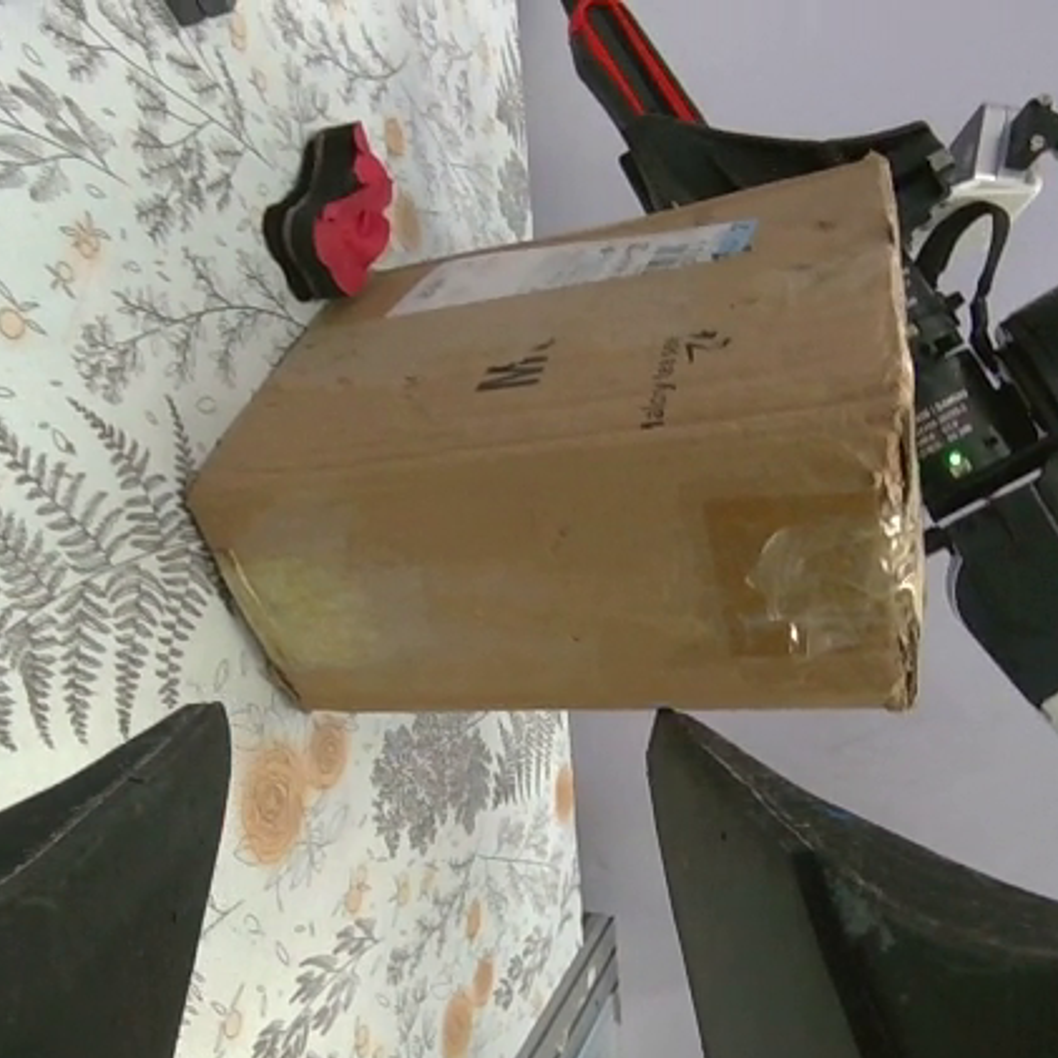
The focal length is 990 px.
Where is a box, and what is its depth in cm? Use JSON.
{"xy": [599, 466], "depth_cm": 26.6}
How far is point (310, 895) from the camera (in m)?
0.386
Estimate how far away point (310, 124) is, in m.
0.401
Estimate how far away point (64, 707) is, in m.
0.272
